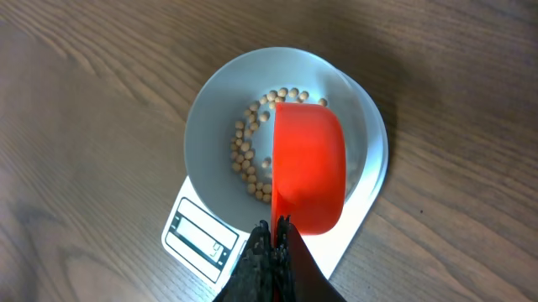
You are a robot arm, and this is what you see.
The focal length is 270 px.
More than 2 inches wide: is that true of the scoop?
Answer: No
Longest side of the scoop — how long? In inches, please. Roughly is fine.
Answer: About 2 inches
